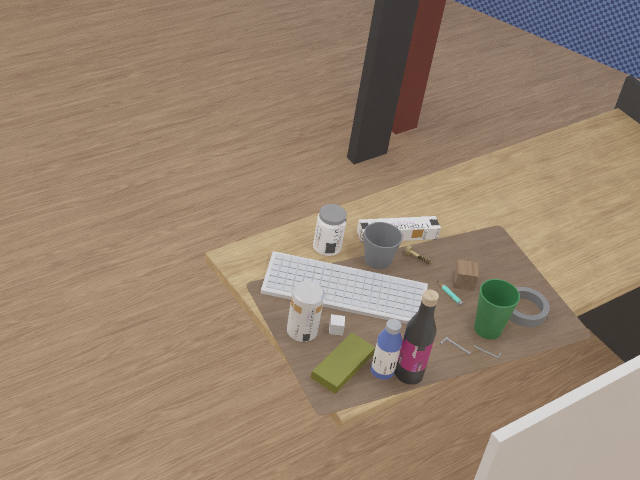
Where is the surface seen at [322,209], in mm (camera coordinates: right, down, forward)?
(6, -69, 2354)

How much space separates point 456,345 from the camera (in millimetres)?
2240

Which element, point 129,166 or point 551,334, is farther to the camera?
point 129,166

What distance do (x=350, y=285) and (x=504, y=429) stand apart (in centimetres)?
74.0

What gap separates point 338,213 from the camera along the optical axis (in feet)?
7.713

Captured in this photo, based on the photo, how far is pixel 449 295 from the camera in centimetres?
235.1

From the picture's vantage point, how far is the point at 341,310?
2276 millimetres

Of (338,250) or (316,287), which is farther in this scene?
(338,250)

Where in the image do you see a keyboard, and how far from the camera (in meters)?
[346, 287], 2.310 meters

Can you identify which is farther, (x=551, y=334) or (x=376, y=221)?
(x=376, y=221)

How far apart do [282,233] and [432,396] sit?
934mm

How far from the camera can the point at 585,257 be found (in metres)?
2.516

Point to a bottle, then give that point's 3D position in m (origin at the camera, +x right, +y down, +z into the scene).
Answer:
(387,350), at (0.135, 0.220, 2.089)

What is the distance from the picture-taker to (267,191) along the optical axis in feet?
12.254

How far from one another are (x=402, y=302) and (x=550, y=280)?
0.386 m

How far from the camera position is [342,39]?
4.572 meters

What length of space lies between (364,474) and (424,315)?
989mm

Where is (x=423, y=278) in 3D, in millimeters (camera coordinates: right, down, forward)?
(236, 88, 2388)

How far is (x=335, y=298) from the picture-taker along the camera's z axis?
228.0cm
